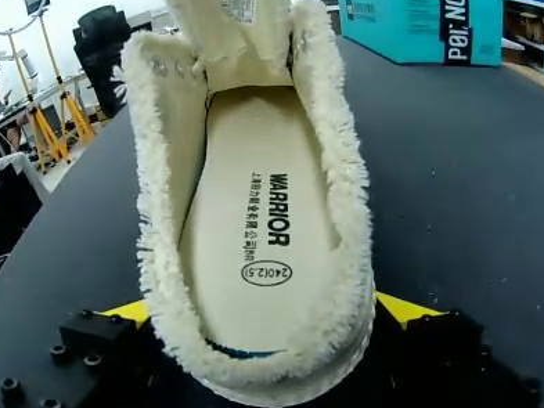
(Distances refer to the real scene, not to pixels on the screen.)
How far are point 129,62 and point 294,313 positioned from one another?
0.108 m

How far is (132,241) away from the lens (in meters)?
0.162

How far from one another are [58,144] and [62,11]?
160.9cm

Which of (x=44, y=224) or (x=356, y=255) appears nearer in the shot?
(x=356, y=255)

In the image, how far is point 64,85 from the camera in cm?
224.1

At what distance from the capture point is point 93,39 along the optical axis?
1.412m

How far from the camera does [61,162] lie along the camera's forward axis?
252.1 cm

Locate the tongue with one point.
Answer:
(238, 0)

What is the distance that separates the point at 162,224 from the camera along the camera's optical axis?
0.084 m

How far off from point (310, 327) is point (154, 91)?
3.68 inches

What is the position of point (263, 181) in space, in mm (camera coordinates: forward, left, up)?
(112, 3, 8)

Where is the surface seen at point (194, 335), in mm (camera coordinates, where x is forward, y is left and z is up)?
(66, 19, -33)

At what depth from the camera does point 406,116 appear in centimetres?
23.6

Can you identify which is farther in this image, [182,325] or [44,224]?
[44,224]

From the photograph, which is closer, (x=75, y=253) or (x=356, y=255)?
(x=356, y=255)

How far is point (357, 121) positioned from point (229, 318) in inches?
8.38

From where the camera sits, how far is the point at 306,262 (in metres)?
0.085

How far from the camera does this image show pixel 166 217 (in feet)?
0.279
